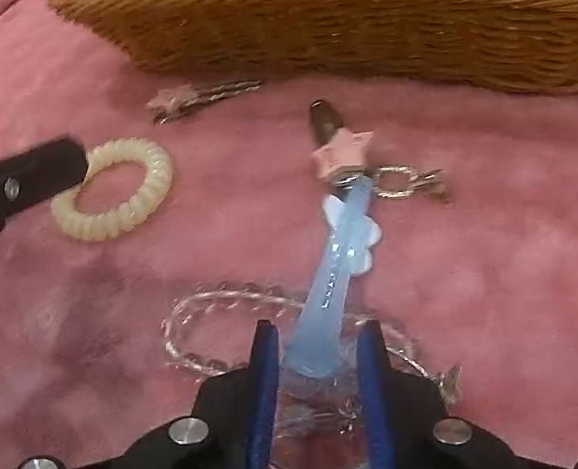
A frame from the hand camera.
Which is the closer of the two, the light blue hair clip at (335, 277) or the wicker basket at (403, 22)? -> The light blue hair clip is closest.
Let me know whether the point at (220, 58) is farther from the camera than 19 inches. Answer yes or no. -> no
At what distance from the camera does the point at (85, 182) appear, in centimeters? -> It's roughly 19.9 centimeters from the lens.
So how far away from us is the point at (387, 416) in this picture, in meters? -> I'd say 0.083 meters.
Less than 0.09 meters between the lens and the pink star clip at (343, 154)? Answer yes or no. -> no
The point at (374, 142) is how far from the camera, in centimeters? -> Close to 18.0 centimeters.
